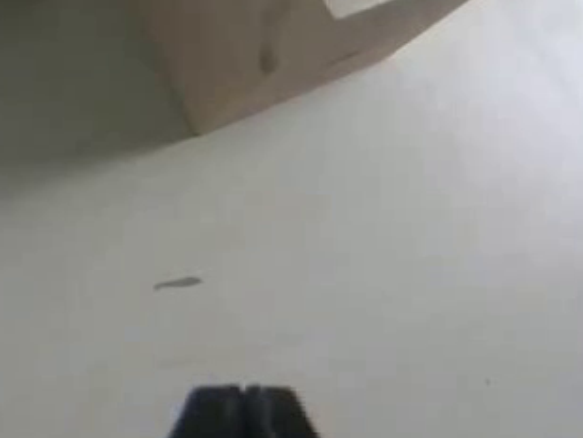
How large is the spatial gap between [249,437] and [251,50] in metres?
0.142

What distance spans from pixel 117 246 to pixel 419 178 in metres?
0.105

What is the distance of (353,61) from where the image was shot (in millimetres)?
273

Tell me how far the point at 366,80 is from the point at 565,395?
120 mm

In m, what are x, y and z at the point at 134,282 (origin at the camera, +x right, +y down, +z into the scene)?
(-0.042, 0.017, 0.247)

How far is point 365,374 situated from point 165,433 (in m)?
0.064

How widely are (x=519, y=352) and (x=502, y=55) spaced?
10.4 cm

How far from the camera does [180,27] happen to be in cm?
24.9

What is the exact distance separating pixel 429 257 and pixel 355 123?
4.8cm

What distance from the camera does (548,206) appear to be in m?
0.324

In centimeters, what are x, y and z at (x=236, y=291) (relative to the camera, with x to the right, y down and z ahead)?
(-1.5, 2.0, 26.1)

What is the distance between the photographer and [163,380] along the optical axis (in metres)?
0.245

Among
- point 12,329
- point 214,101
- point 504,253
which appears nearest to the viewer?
point 12,329

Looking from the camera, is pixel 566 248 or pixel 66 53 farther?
pixel 566 248

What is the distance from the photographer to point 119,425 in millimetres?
236

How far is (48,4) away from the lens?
10.02 inches

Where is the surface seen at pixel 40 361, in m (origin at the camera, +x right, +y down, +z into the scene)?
(-0.063, 0.036, 0.231)

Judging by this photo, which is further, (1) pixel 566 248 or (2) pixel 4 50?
(1) pixel 566 248

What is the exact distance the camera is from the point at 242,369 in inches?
10.09

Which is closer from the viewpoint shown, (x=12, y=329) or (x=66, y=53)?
(x=12, y=329)

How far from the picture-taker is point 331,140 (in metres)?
0.288

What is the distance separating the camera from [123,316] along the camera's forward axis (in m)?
0.244

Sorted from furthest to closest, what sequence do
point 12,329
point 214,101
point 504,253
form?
point 504,253, point 214,101, point 12,329
